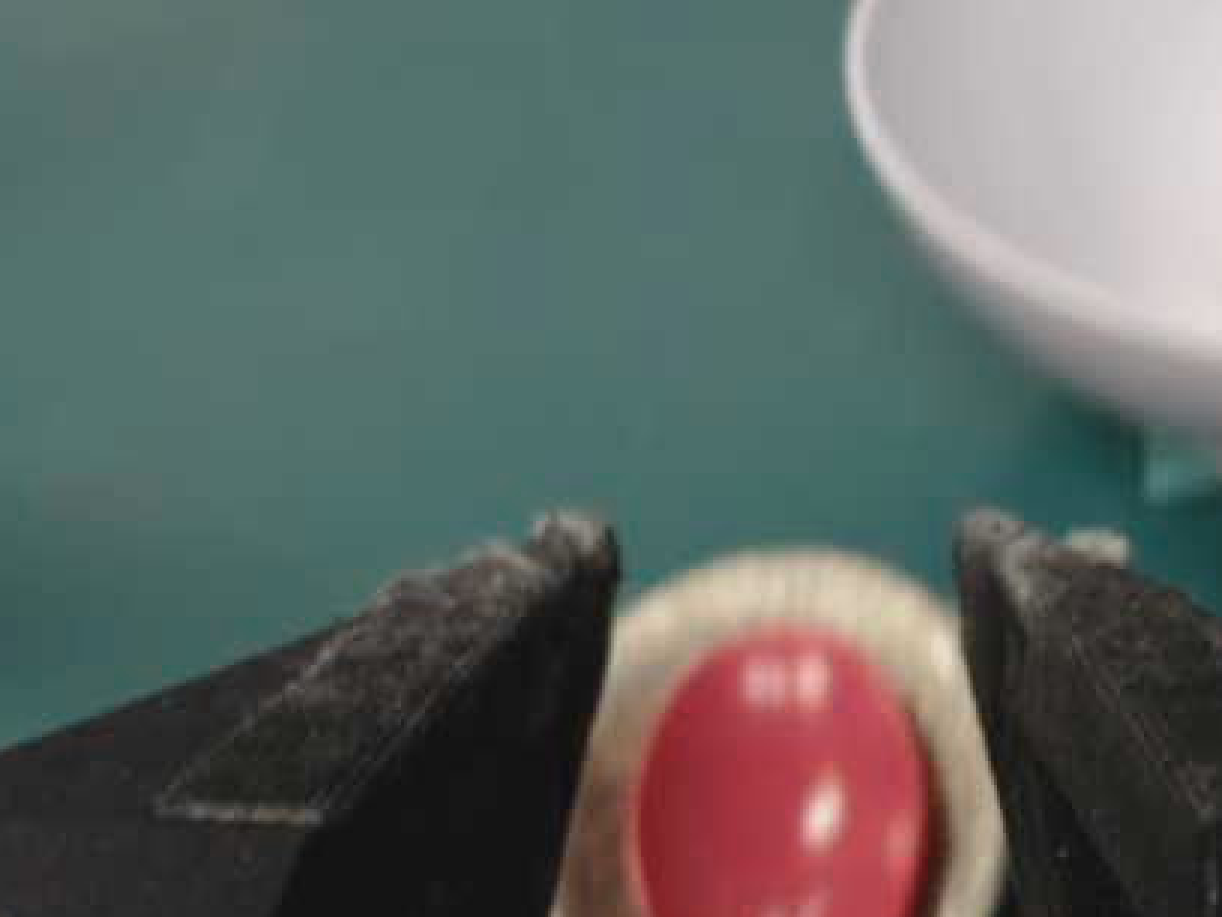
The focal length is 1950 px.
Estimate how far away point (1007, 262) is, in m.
0.254
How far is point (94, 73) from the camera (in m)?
0.436
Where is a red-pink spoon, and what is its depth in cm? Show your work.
Position in the image: (783, 780)
Edge pixels: (636, 882), (917, 882)
Span in pixels = 917 - 636 = 281 px
Actual span ≈ 3.6 cm
Distance = focal length × actual span / span in pixels = 1950 × 3.6 / 281 = 25.0 cm
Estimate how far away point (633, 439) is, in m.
0.337
